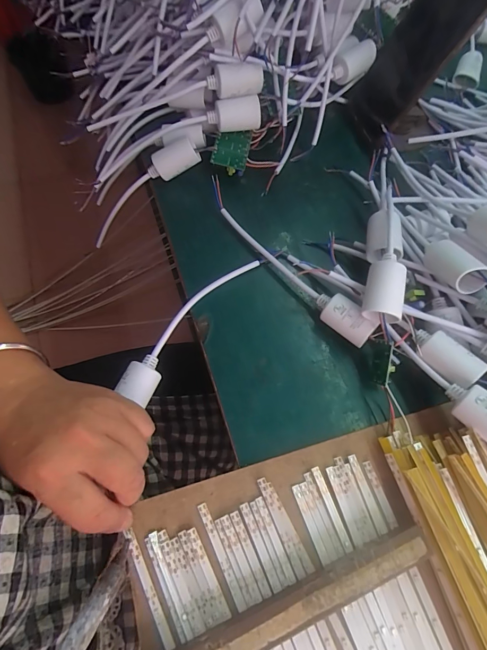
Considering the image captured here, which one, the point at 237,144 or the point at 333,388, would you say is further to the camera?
the point at 237,144

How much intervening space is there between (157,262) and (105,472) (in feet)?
3.044

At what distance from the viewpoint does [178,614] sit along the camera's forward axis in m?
0.219

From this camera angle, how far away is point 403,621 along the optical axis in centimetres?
22.5

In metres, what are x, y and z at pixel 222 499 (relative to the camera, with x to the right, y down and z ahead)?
(-0.015, 0.124, 0.248)

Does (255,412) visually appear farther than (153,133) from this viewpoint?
No

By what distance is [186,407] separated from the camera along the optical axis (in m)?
0.411

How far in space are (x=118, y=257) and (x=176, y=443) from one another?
2.839 ft

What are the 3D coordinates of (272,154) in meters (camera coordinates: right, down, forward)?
(0.032, -0.183, 0.375)

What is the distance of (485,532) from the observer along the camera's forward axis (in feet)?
0.737

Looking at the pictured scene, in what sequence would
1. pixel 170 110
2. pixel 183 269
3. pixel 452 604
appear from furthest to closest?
pixel 170 110, pixel 183 269, pixel 452 604

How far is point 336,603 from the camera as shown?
8.37 inches

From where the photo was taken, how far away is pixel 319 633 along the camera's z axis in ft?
0.721

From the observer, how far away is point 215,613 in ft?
0.722

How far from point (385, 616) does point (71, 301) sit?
42.57 inches

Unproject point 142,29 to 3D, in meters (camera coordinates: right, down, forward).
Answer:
(-0.101, -0.297, 0.351)

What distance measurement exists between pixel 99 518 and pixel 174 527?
0.058 m

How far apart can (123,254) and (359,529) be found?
105.6 centimetres

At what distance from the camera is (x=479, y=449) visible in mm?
241

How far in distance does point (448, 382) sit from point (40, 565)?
0.324 meters

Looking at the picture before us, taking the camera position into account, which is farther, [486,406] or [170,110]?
[170,110]

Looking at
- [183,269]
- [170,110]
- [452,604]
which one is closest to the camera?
[452,604]

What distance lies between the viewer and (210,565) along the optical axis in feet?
0.758
